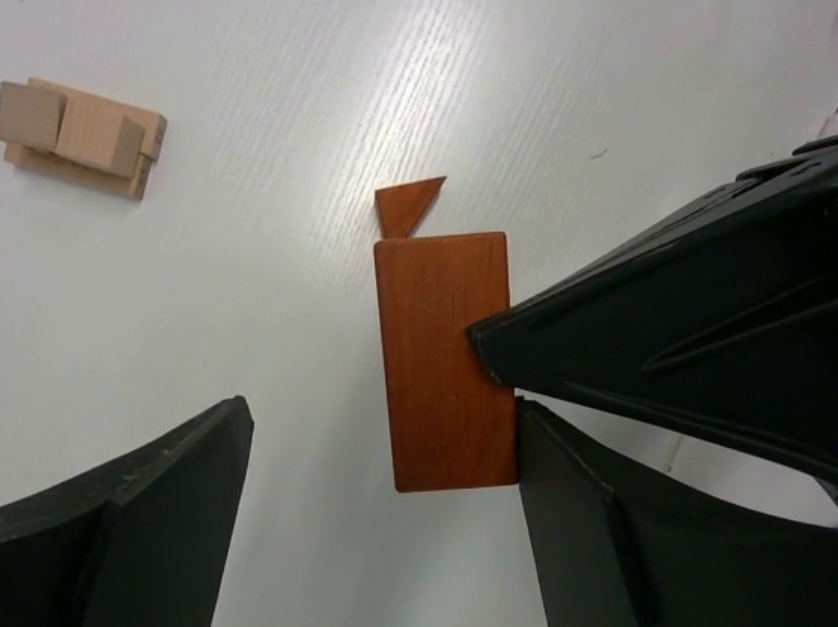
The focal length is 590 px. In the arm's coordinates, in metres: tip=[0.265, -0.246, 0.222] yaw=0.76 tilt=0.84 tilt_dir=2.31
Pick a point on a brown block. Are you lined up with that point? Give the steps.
Brown block: pixel (440, 283)
Spot straight below the gripper: (377, 413)
Gap right in the image ≈ 0.014 m
Gap up in the image ≈ 0.032 m
Image right, in the arm's axes = (cos(yaw), sin(yaw)) = (cos(0.76), sin(0.76)) = (0.725, 0.689)
Image up, in the arm's axes = (-sin(yaw), cos(yaw)) = (-0.689, 0.725)
Move = gap right × image right + gap up × image up = 0.014 × (0.725, 0.689) + 0.032 × (-0.689, 0.725) = (-0.012, 0.033) m
Goal = tip + move = (0.265, -0.246) + (-0.012, 0.033) = (0.253, -0.213) m
Distance to move = √((-0.012)² + 0.033²) = 0.035 m
Lined up (within 0.02 m)? 0.035 ≥ 0.02, so no
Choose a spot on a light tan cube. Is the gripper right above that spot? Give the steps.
Light tan cube: pixel (100, 137)
Spot straight below the gripper: (377, 413)
Gap right in the image ≈ -0.145 m
Gap up in the image ≈ 0.122 m
Image right, in the arm's axes = (cos(yaw), sin(yaw)) = (cos(0.76), sin(0.76)) = (0.725, 0.689)
Image up, in the arm's axes = (-sin(yaw), cos(yaw)) = (-0.689, 0.725)
Move = gap right × image right + gap up × image up = -0.145 × (0.725, 0.689) + 0.122 × (-0.689, 0.725) = (-0.189, -0.011) m
Goal = tip + move = (0.265, -0.246) + (-0.189, -0.011) = (0.076, -0.257) m
Distance to move = √((-0.189)² + (-0.011)²) = 0.189 m
Lined up (within 0.02 m)? 0.189 ≥ 0.02, so no
